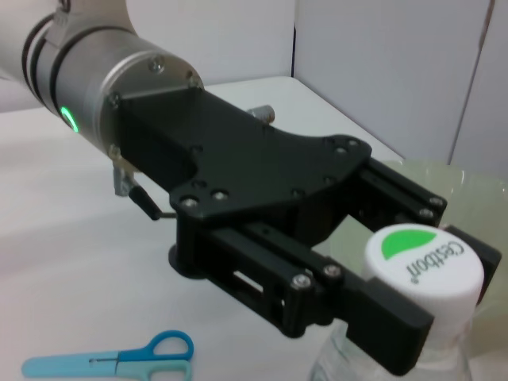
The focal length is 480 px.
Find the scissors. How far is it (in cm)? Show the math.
Location: (120, 364)
Endpoints: (50, 355), (192, 355)
Span in the image = 192 - 50 = 142 px
Real span: about 10.6 cm
Depth = focal length * real span / span in the image = 480 * 10.6 / 142 = 35.8 cm
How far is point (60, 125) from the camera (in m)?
0.678
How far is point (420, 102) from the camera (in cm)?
57.4
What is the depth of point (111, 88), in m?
0.202
